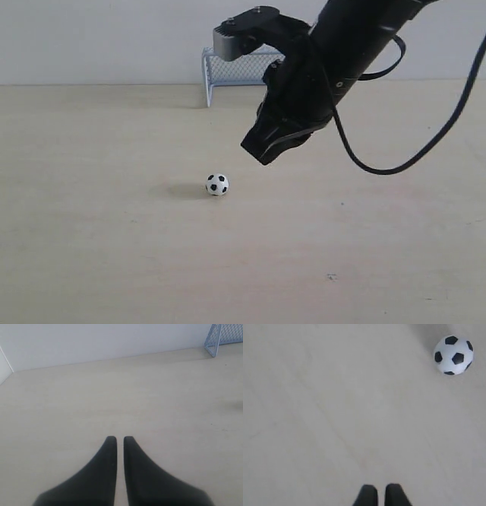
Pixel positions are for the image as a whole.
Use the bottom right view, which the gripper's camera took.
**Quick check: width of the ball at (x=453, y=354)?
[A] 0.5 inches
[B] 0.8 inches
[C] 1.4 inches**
[C] 1.4 inches

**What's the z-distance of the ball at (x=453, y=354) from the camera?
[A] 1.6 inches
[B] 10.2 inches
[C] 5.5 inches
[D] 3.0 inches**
[B] 10.2 inches

